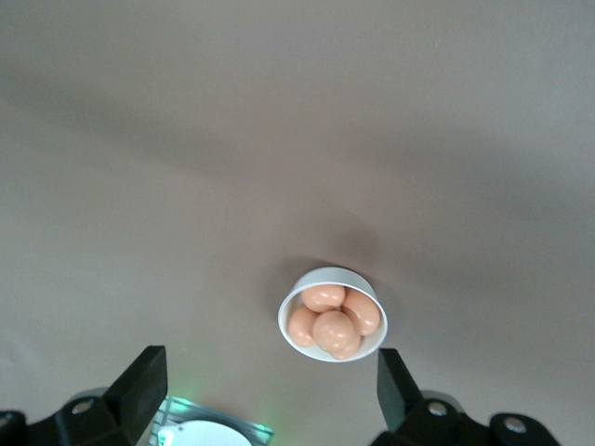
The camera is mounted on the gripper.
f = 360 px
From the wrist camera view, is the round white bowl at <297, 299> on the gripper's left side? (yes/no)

No.

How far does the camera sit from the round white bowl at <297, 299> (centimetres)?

~41.3 cm.

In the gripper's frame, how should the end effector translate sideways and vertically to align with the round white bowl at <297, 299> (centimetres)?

Right: 1.1 cm, then down: 5.5 cm.

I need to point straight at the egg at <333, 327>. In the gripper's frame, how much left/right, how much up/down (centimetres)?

Right: 4.6 cm, then down: 6.5 cm.

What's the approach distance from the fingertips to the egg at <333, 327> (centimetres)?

~18.7 cm.

